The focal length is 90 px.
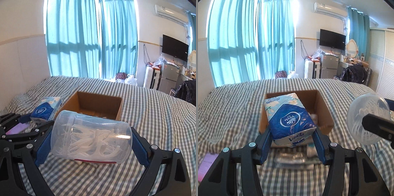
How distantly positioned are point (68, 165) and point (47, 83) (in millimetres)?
736

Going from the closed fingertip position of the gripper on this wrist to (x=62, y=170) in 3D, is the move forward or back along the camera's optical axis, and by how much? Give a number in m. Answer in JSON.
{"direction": "forward", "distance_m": 0.089}

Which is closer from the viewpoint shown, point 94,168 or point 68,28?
point 94,168

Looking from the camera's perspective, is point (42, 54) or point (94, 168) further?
point (42, 54)

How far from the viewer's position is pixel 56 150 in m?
0.08

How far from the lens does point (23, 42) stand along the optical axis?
0.49 meters

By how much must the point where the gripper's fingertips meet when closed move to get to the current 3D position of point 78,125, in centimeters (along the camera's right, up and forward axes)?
(-1.3, 1.2, -3.4)

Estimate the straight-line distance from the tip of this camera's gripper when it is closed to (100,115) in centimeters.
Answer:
31.9

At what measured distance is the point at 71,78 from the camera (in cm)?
81.5

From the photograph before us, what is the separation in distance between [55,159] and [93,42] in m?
2.06

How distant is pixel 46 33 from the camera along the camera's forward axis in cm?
72.2

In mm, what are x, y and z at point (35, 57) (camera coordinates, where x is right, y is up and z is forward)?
(-580, 386, 665)

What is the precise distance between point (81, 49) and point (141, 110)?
1.39 meters

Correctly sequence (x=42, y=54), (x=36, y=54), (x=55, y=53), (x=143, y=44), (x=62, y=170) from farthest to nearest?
(x=143, y=44)
(x=55, y=53)
(x=42, y=54)
(x=36, y=54)
(x=62, y=170)

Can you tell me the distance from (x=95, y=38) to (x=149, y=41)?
122.3 cm

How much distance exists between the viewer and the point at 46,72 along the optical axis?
2.790 ft

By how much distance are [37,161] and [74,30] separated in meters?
1.56

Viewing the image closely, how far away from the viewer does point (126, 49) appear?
198.1 centimetres

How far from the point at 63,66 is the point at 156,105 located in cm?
118.3

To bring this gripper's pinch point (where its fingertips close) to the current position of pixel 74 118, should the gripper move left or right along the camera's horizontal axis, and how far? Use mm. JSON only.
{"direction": "left", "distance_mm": 19}

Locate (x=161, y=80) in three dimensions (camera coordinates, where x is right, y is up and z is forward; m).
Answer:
(1.265, 0.368, 1.527)

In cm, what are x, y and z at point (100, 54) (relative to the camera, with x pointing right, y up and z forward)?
(8.6, 110.1, 215.5)

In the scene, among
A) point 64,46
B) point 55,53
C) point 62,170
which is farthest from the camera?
point 64,46

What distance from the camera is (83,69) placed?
1.59 m

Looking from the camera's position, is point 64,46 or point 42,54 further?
point 64,46

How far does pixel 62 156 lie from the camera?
0.264 ft

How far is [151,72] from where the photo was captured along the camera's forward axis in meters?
1.54
